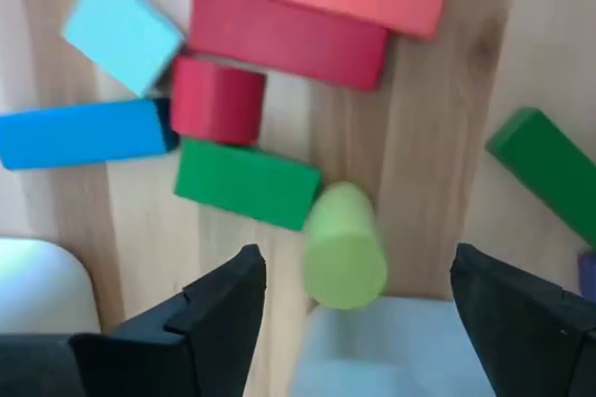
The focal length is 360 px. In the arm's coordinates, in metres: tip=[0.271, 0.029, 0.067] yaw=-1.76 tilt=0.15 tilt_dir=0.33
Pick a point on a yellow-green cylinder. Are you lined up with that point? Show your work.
Yellow-green cylinder: at (344, 254)
Where the gripper would land: (357, 255)
Error right in the picture ≈ -0.004 m
Error up in the picture ≈ 0.000 m
Picture right, in the arm's axes = (cos(yaw), sin(yaw)) = (cos(-1.76), sin(-1.76)) = (-0.188, -0.982)
Picture up, in the arm's axes = (-sin(yaw), cos(yaw)) = (0.982, -0.188)
Move = error right × picture right + error up × picture up = -0.004 × (-0.188, -0.982) + 0.000 × (0.982, -0.188) = (0.001, 0.004) m
Target = tip + move = (0.271, 0.029) + (0.001, 0.004) = (0.272, 0.033) m
Distance to move = √(0.001² + 0.004²) = 0.004 m
Lined up (within 0.02 m)? 0.004 < 0.02, so yes
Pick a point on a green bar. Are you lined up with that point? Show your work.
Green bar: at (531, 147)
Where the gripper would land: (357, 255)
Error right in the picture ≈ 0.073 m
Error up in the picture ≈ 0.032 m
Picture right, in the arm's axes = (cos(yaw), sin(yaw)) = (cos(-1.76), sin(-1.76)) = (-0.188, -0.982)
Picture up, in the arm's axes = (-sin(yaw), cos(yaw)) = (0.982, -0.188)
Move = error right × picture right + error up × picture up = 0.073 × (-0.188, -0.982) + 0.032 × (0.982, -0.188) = (0.018, -0.078) m
Target = tip + move = (0.271, 0.029) + (0.018, -0.078) = (0.289, -0.049) m
Distance to move = √(0.018² + (-0.078)²) = 0.080 m
Lined up (within 0.02 m)? 0.080 ≥ 0.02, so no
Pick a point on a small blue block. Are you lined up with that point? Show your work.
Small blue block: at (62, 137)
Where the gripper would land: (357, 255)
Error right in the picture ≈ -0.125 m
Error up in the picture ≈ 0.037 m
Picture right, in the arm's axes = (cos(yaw), sin(yaw)) = (cos(-1.76), sin(-1.76)) = (-0.188, -0.982)
Picture up, in the arm's axes = (-sin(yaw), cos(yaw)) = (0.982, -0.188)
Move = error right × picture right + error up × picture up = -0.125 × (-0.188, -0.982) + 0.037 × (0.982, -0.188) = (0.060, 0.116) m
Target = tip + move = (0.271, 0.029) + (0.060, 0.116) = (0.331, 0.145) m
Distance to move = √(0.060² + 0.116²) = 0.131 m
Lined up (within 0.02 m)? 0.131 ≥ 0.02, so no
